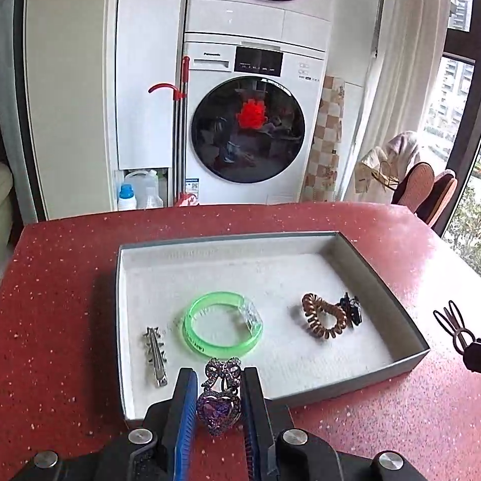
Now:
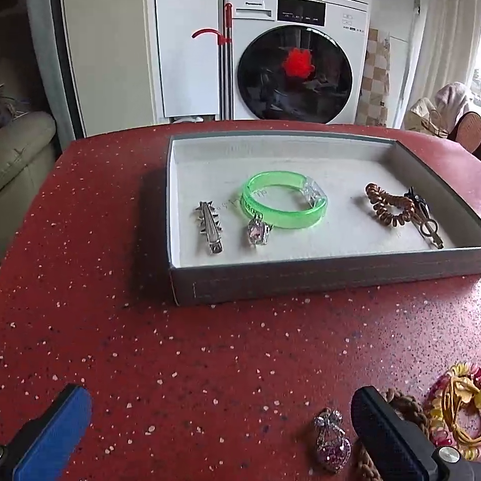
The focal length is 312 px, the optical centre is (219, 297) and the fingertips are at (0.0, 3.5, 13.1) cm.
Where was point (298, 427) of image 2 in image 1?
out of view
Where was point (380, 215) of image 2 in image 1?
[313, 328]
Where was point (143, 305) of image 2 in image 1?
[105, 433]
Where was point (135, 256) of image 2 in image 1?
[93, 375]
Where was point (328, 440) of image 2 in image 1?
out of view
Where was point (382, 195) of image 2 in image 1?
[318, 305]
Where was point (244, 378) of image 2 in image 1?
out of view
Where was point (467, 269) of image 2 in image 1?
[394, 373]
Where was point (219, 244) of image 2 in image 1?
[164, 377]
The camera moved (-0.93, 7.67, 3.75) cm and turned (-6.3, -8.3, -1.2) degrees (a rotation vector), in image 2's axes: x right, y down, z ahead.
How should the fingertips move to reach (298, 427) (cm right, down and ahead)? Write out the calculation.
In image 1: out of view, so can't triangulate
Estimated depth ≈ 15.0 cm
Right of the camera ≈ 4.2 cm
Down from the camera ≈ 6.9 cm
Offset = (right, down, depth) - fingertips = (4.2, 6.9, 15.0) - (0.0, 3.5, 13.1) = (4.2, 3.4, 1.9) cm
Would the fingertips close on that exact spot? no
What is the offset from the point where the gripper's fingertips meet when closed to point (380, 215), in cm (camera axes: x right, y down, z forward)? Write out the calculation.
In image 1: (313, 328)
Lens distortion: too large to triangulate
Estimated depth ≈ 25.4 cm
Right of the camera ≈ 14.9 cm
Down from the camera ≈ -7.6 cm
Offset = (right, down, depth) - fingertips = (14.9, -7.6, 25.4) - (0.0, 3.5, 13.1) = (14.9, -11.1, 12.3) cm
Would the fingertips close on that exact spot? no
